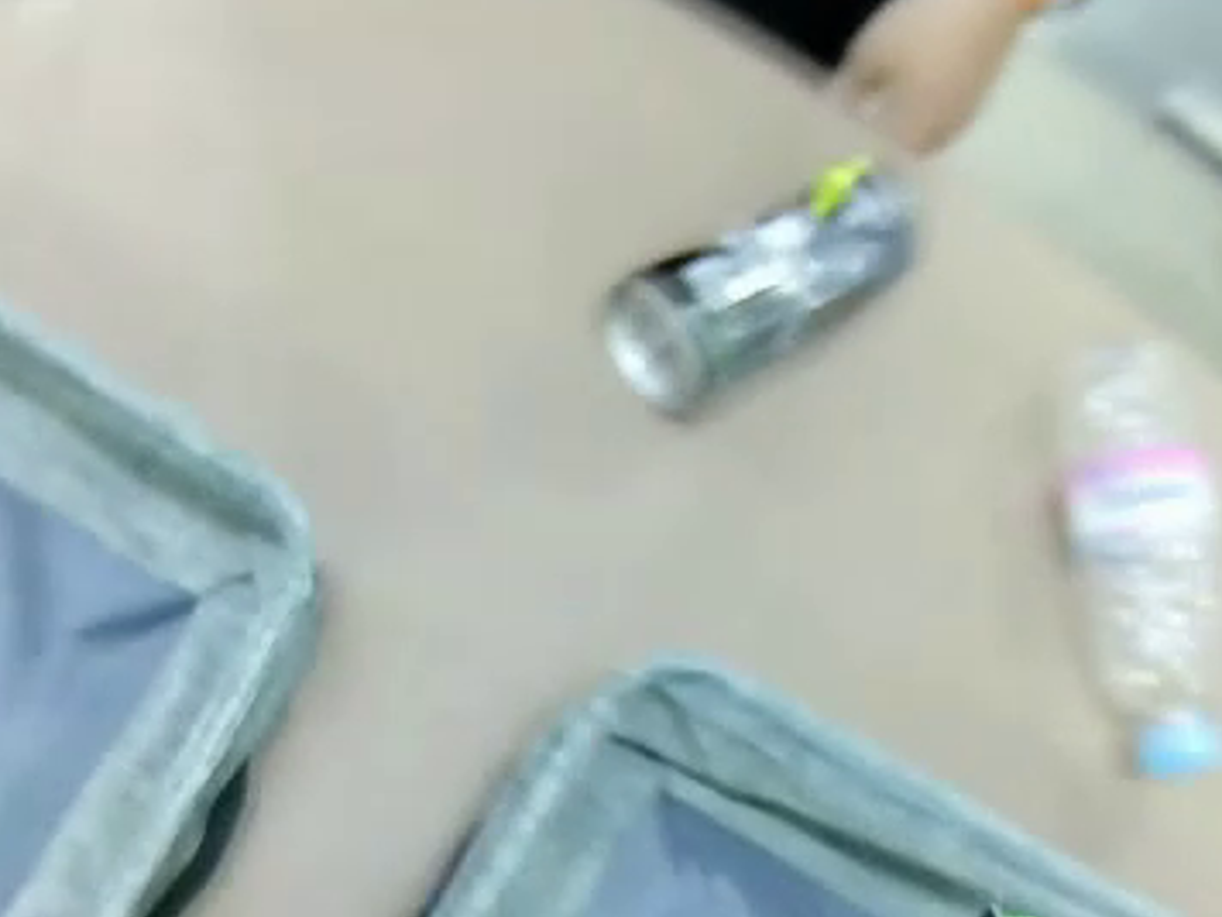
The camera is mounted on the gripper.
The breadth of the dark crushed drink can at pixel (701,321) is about 4.7 cm.
